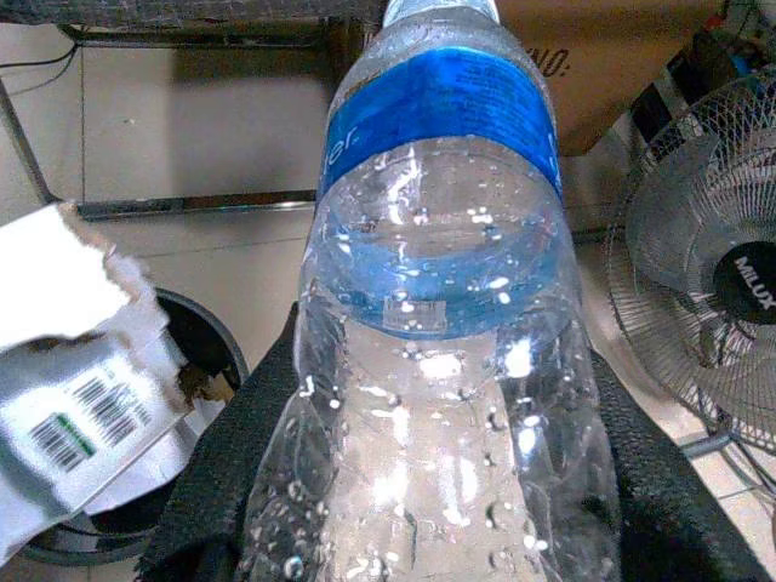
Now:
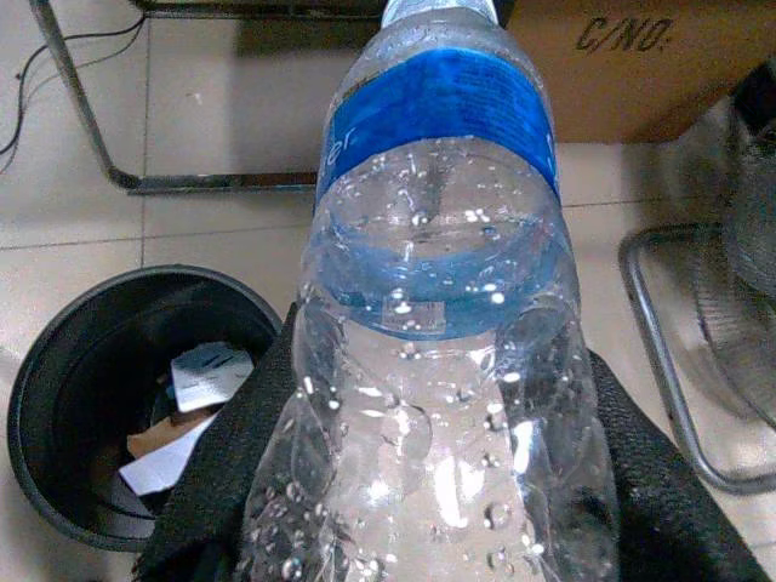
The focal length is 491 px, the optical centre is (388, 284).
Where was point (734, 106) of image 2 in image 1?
[633, 119]
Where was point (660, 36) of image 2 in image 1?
[561, 64]
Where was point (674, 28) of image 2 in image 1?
[572, 57]
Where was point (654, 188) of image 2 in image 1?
[570, 196]
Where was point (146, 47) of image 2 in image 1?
[79, 75]
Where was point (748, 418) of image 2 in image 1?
[664, 398]
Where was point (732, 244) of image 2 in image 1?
[634, 238]
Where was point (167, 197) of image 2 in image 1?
[108, 221]
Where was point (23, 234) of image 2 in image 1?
out of view
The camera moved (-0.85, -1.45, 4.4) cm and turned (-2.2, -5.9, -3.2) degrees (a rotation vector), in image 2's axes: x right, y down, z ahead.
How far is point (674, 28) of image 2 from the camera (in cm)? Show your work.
Match in image 1: (572, 57)
Lens distortion: small
Corrected for the turn = (572, 57) rotated by (2.2, 5.9, 3.2) degrees = (650, 35)
Disparity in x = 650 - 674 = -24 px
Pixels from centre = 650 - 388 = 262 px
Depth = (focal length × move right - pixels from centre × move ahead) / disparity = (491 × (-0.85) - 262 × 4.4) / (-24) = (-417.35 - 1152.8) / (-24) = -1570.15 / (-24) = 65.4 cm
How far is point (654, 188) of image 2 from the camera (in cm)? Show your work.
Match in image 1: (570, 196)
Lens distortion: small
Corrected for the turn = (570, 196) rotated by (2.2, 5.9, 3.2) degrees = (637, 184)
Disparity in x = 637 - 654 = -17 px
Pixels from centre = 637 - 388 = 249 px
Depth = (focal length × move right - pixels from centre × move ahead) / disparity = (491 × (-0.85) - 249 × 4.4) / (-17) = (-417.35 - 1095.6) / (-17) = -1512.95 / (-17) = 89.0 cm
